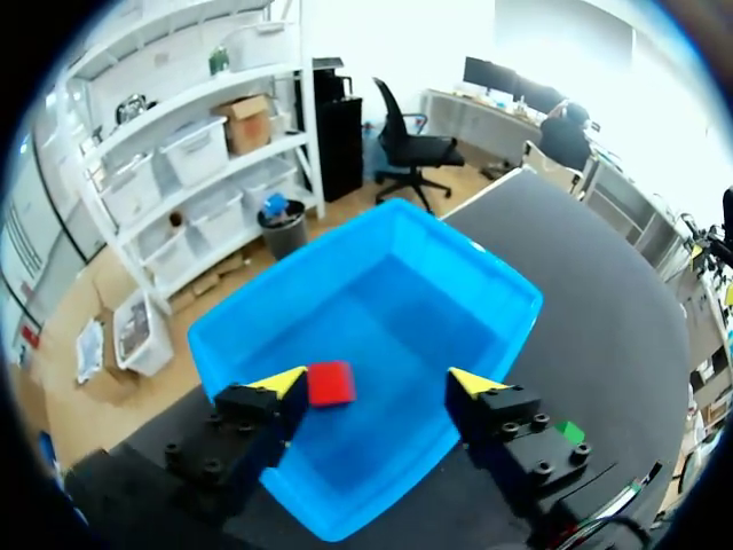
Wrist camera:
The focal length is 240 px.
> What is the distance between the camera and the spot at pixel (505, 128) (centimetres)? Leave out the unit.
201.3
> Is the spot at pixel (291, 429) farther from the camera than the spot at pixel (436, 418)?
nope
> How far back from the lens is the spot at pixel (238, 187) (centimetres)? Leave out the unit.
107.1
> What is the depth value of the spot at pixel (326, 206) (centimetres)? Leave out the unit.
154.4
